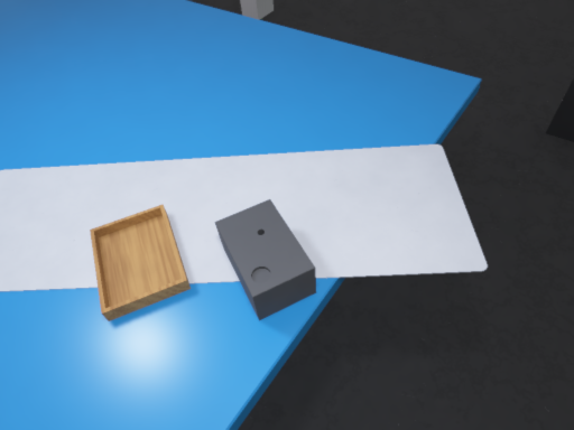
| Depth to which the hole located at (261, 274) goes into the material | 4 mm |
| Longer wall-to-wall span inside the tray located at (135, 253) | 120 mm |
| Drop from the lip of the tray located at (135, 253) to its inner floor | 15 mm |
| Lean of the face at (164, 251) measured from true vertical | 90 degrees |
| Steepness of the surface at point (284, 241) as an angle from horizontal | 0 degrees |
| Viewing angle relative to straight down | 40 degrees |
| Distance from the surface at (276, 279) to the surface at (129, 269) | 198 mm |
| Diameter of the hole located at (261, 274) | 20 mm |
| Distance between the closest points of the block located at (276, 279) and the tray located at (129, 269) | 52 mm |
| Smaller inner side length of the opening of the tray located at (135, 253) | 87 mm |
